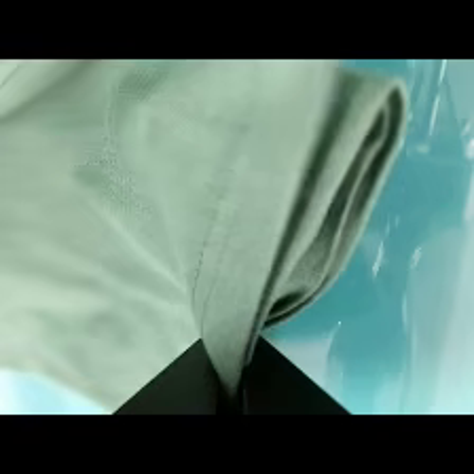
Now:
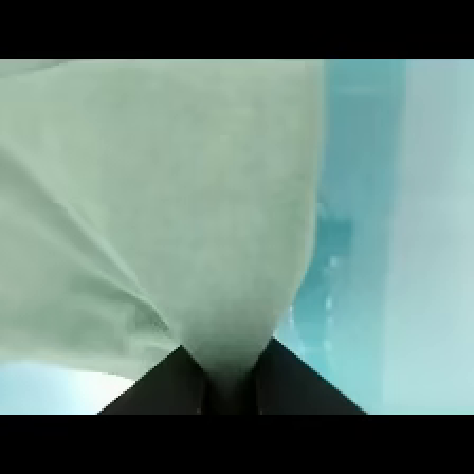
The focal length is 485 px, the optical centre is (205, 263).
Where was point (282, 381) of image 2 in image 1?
on the gripper
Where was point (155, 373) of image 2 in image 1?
on the gripper
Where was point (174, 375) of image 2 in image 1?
on the gripper
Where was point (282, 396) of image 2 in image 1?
on the gripper
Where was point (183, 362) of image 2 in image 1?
on the gripper
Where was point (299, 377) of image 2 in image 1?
on the gripper
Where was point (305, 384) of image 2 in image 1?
on the gripper
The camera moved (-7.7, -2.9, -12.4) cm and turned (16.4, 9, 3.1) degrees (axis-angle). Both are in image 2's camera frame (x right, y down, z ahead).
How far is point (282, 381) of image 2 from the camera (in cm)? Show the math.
Same point in image 1: it moves with the camera, so can't triangulate
Depth by eye ~ 12.1 cm
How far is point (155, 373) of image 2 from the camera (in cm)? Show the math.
Same point in image 1: it moves with the camera, so can't triangulate
Depth by eye ~ 12.5 cm
